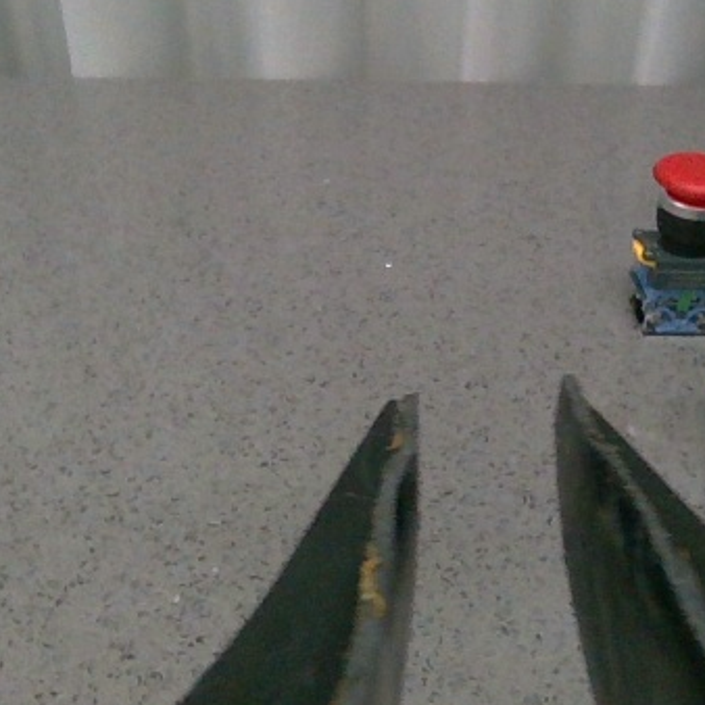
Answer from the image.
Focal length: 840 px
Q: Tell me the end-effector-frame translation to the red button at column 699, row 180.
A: right 0.118 meters / down 0.082 meters / forward 0.234 meters
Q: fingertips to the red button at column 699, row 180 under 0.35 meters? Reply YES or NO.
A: YES
